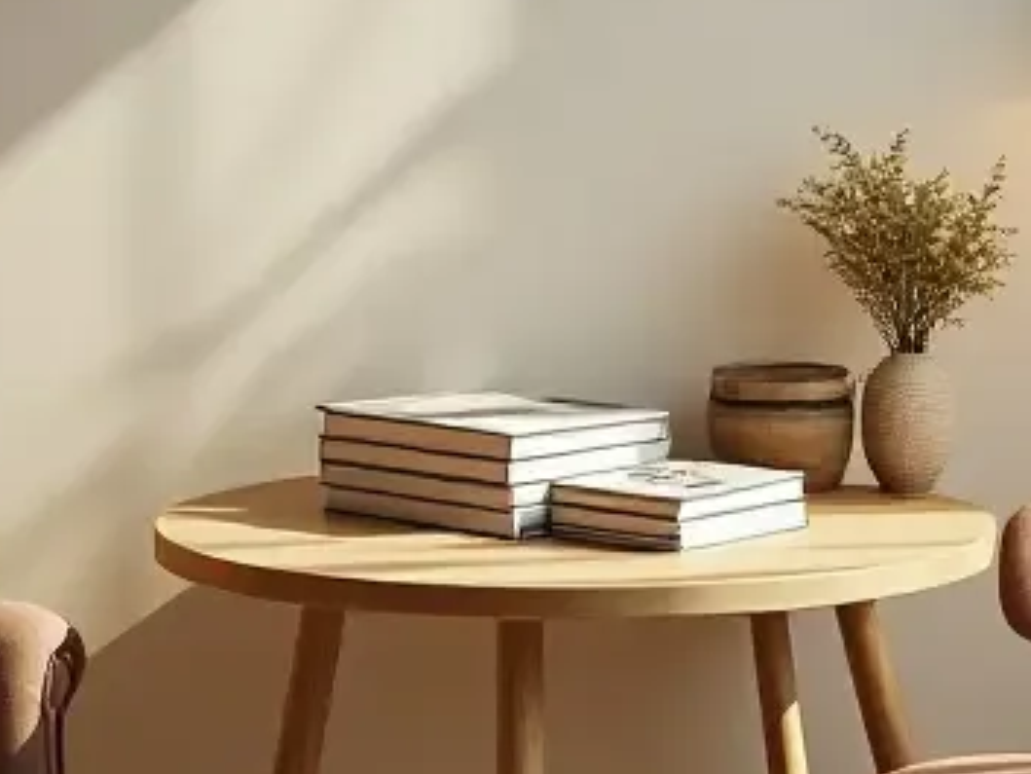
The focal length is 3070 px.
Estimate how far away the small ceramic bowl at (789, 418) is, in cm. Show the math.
Opposite edges: (706, 424), (854, 424)
Actual span ≈ 16.6 cm
Span in pixels = 854 − 706 = 148 px
Distance from the camera = focal length × actual span / span in pixels = 3070 × 16.6 / 148 = 344.3 cm
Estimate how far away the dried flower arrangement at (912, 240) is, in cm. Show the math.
Opposite edges: (781, 206), (1002, 204)
Actual span ≈ 25.1 cm
Span in pixels = √((1002 − 781)² + (206 − 204)²) = 221 px
Distance from the camera = focal length × actual span / span in pixels = 3070 × 25.1 / 221 = 348.7 cm
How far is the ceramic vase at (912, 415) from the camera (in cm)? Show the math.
Opposite edges: (907, 352), (907, 497)
Actual span ≈ 16.2 cm
Span in pixels = 497 − 352 = 145 px
Distance from the camera = focal length × actual span / span in pixels = 3070 × 16.2 / 145 = 343.0 cm
